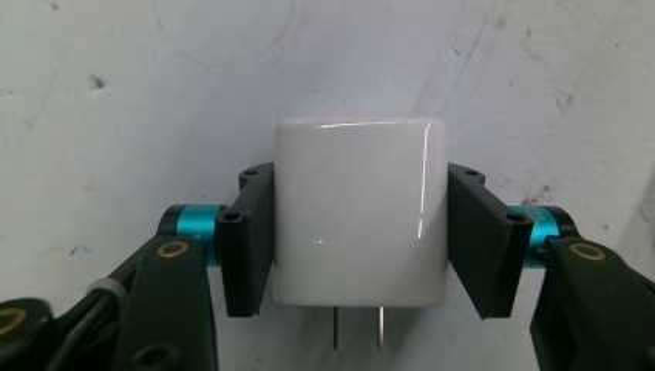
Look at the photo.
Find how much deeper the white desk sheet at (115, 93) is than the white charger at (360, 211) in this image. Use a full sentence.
With the white charger at (360, 211) set to zero depth, the white desk sheet at (115, 93) sits at 35 mm.
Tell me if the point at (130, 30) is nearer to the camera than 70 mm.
No
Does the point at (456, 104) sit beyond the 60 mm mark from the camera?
Yes
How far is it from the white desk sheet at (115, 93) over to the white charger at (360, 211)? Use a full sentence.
The white desk sheet at (115, 93) and the white charger at (360, 211) sit about 96 mm from each other.
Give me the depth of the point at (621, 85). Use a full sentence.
The photo places the point at (621, 85) at a depth of 111 mm.
